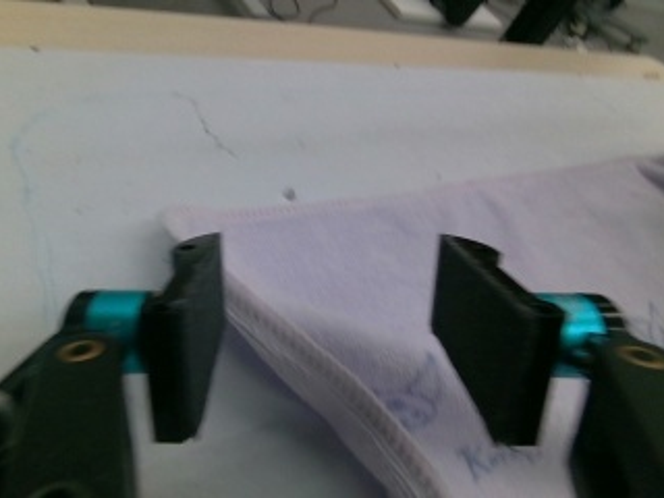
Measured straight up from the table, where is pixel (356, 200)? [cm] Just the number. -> 0.0
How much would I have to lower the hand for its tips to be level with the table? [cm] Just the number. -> 3.6
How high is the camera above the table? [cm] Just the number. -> 12.2
